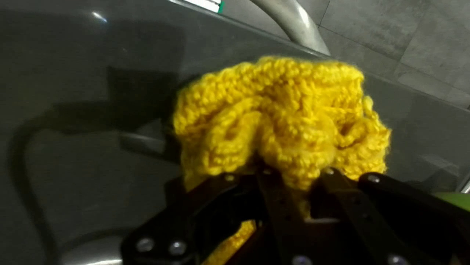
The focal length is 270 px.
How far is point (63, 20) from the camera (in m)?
0.107
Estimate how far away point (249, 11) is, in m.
0.231
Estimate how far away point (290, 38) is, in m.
0.247
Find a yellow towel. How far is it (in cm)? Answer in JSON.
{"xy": [278, 109], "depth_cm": 12.7}
